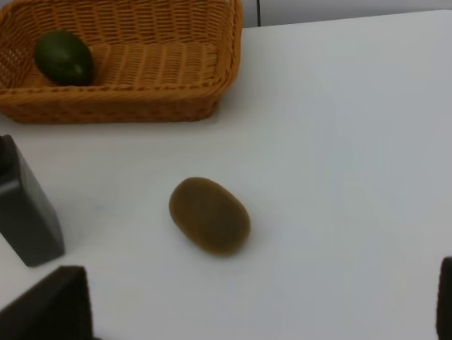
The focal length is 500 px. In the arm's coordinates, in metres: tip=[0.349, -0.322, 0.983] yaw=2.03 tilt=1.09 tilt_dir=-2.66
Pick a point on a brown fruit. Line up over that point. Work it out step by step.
Brown fruit: at (210, 216)
Where the gripper would land: below the picture
Offset right in the picture ≈ -0.046 m
Offset up in the picture ≈ 0.184 m
Picture right, in the arm's axes = (cos(yaw), sin(yaw)) = (cos(2.03), sin(2.03)) = (-0.443, 0.896)
Picture up, in the arm's axes = (-sin(yaw), cos(yaw)) = (-0.896, -0.443)
Move = offset right × picture right + offset up × picture up = -0.046 × (-0.443, 0.896) + 0.184 × (-0.896, -0.443) = (-0.144, -0.123) m
New position = tip + move = (0.349, -0.322) + (-0.144, -0.123) = (0.205, -0.445) m
Distance to move = √((-0.144)² + (-0.123)²) = 0.189 m
Lined up before the move (within 0.02 m)? 0.189 ≥ 0.02, so no
